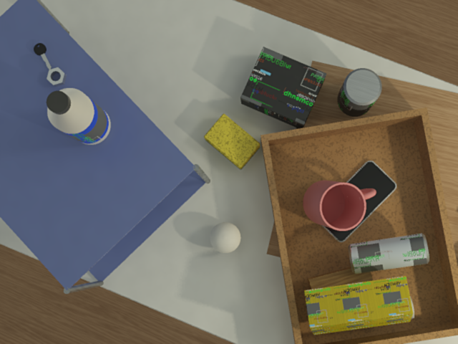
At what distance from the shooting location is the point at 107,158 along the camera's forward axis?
1.18 meters

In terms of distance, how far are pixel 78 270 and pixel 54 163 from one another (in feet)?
0.57

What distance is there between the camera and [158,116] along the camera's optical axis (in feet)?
4.67

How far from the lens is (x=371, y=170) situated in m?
1.38

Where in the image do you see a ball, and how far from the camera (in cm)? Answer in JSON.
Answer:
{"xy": [225, 237], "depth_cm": 133.8}

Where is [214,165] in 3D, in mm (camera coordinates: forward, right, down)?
(1410, -28, -13)

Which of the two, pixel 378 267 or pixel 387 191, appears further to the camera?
pixel 387 191

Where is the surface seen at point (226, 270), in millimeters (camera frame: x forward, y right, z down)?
(1389, -5, 184)

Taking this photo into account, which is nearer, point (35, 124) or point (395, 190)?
point (35, 124)

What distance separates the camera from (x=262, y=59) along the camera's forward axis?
136.3 centimetres

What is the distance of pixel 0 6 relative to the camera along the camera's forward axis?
1.46 metres

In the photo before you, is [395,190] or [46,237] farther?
[395,190]

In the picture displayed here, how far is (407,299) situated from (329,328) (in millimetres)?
142

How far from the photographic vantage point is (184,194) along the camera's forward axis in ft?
4.60

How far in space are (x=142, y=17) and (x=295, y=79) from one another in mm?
331

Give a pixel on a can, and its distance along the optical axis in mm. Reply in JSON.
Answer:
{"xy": [359, 92], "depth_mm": 1285}

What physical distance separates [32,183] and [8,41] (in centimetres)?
23.6

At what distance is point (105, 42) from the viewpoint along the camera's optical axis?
144.4 centimetres

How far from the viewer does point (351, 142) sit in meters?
1.40
